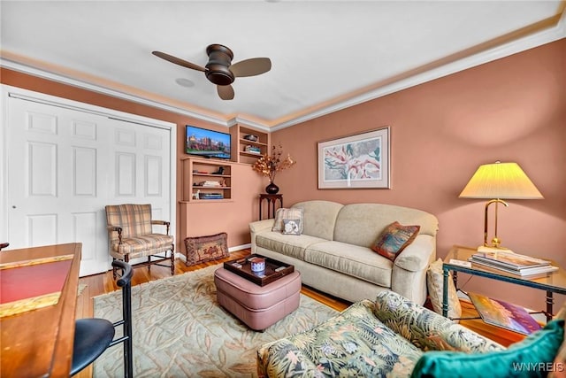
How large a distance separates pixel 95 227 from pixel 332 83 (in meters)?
3.68

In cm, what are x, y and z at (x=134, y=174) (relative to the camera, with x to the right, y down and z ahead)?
(-220, -21, 311)

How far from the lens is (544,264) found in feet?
4.66

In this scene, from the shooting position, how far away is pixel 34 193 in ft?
7.90

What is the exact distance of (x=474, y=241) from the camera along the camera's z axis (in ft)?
6.86

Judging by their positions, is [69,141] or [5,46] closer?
[5,46]

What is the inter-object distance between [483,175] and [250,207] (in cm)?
341

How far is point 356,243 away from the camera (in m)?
2.58

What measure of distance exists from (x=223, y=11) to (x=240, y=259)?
2180 mm

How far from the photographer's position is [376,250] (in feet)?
7.08

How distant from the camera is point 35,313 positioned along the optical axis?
670mm

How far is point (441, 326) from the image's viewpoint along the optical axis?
0.93 m

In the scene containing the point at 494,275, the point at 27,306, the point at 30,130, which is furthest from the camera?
the point at 30,130

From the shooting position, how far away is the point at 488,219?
202 cm

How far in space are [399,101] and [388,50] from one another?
2.40ft

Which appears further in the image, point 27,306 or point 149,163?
point 149,163

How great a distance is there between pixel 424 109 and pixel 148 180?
3889mm

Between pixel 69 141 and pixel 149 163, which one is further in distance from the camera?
pixel 149 163

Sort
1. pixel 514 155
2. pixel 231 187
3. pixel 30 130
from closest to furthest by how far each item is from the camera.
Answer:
pixel 514 155
pixel 30 130
pixel 231 187

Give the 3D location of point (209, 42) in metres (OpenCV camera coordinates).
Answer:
(-0.69, -1.38, 1.97)

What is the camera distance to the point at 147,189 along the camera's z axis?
10.6 feet

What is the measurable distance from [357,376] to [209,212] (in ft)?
10.6

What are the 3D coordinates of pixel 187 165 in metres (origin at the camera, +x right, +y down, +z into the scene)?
(-1.58, -0.38, 3.44)
